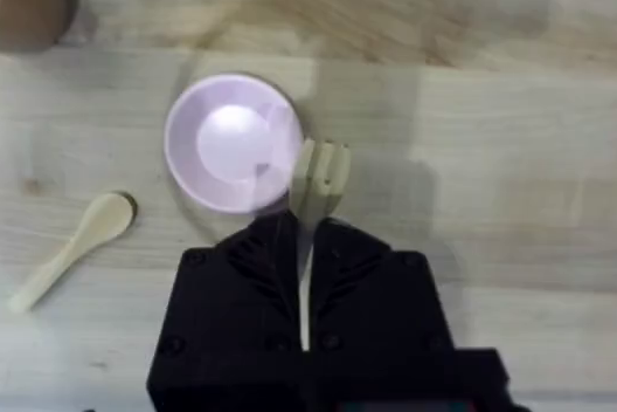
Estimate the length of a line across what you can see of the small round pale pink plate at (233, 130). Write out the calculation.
True size ≈ 7.9 cm
Edge pixels: (210, 207), (251, 77)
Apparent size = √((251 − 210)² + (207 − 77)²) = 136 px
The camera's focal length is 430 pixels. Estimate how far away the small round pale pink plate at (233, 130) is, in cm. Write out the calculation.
Distance = focal length × true size ÷ apparent size = 430 × 7.9 ÷ 136 = 25.0 cm
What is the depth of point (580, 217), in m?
0.27
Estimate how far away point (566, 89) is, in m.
0.25
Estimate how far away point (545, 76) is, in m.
0.25
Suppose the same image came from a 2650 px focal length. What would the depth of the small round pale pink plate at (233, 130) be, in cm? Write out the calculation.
Distance = focal length × true size ÷ apparent size = 2650 × 7.9 ÷ 136 = 153.9 cm
